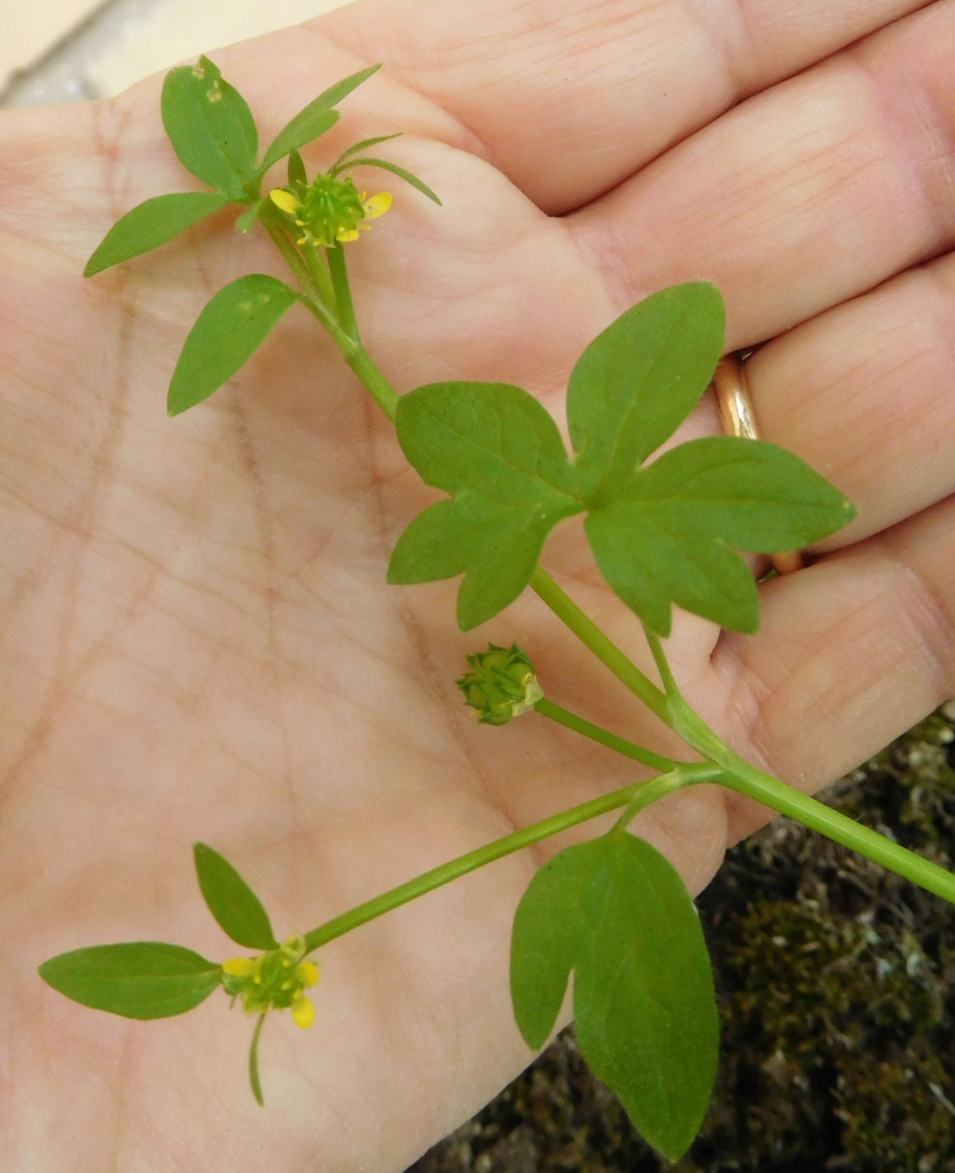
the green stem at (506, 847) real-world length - 4.0 cm
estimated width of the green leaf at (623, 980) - 1.8 cm
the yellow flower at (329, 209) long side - 1.0 cm
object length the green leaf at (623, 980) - 2.9 cm
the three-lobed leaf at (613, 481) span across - 3.6 cm
